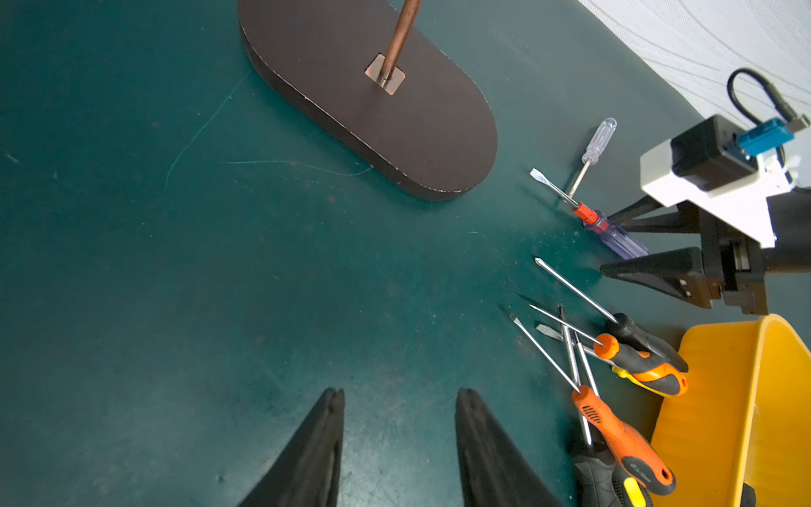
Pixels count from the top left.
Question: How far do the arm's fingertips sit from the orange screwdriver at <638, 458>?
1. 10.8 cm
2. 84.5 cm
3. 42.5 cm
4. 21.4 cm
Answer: 4.

